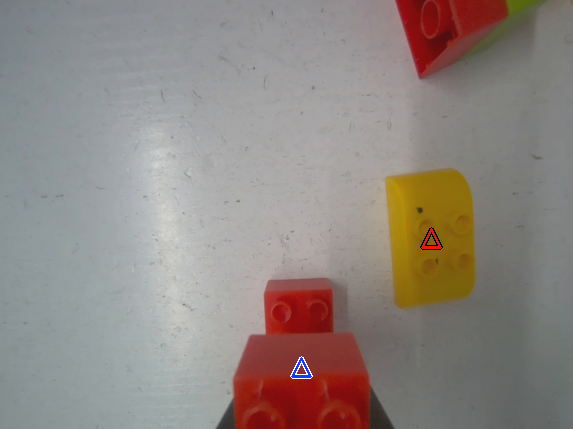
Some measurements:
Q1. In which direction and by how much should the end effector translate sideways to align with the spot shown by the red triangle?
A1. Right by 6.1 cm

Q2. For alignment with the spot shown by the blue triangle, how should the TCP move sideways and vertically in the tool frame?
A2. Right by 0.0 cm / up by 3.4 cm

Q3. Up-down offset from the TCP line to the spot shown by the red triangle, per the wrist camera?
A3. Up by 3.6 cm

